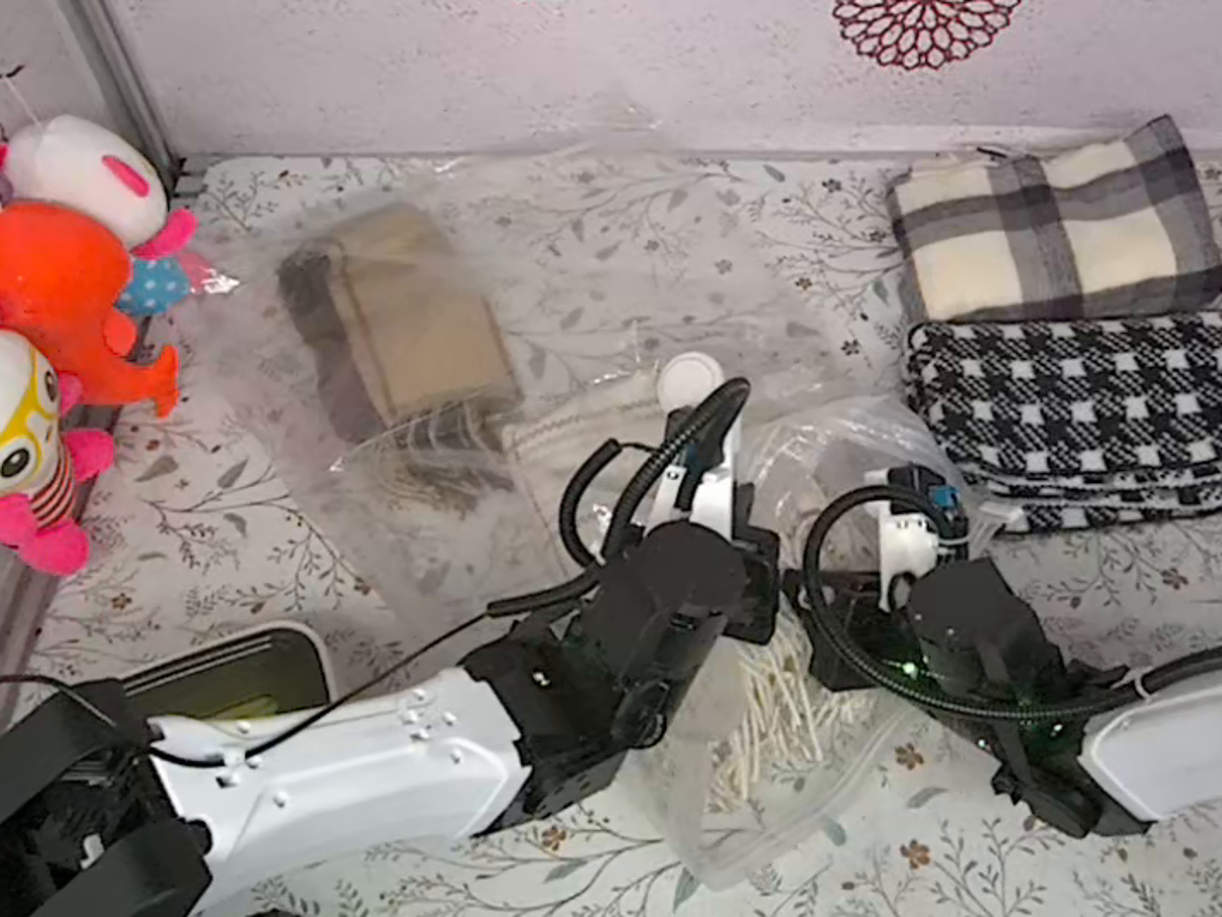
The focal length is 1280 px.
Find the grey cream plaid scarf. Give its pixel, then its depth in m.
(1121, 220), 1.099 m
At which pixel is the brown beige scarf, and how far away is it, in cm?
(388, 311), 105.5 cm
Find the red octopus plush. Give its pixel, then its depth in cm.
(62, 287), 91.0 cm
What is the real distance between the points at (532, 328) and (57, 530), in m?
0.397
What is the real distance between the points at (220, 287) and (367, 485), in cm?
22.9
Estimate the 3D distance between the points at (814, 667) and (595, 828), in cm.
18.8
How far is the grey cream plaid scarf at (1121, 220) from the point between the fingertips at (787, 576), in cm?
44.5
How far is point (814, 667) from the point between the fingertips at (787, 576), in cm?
9.7
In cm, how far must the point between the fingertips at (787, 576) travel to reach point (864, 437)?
14.3
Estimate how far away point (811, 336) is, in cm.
110.4
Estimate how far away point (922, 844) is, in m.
0.842
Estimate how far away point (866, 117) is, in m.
1.256
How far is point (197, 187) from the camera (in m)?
1.225
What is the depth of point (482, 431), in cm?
100.7
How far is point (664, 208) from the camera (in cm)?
120.7
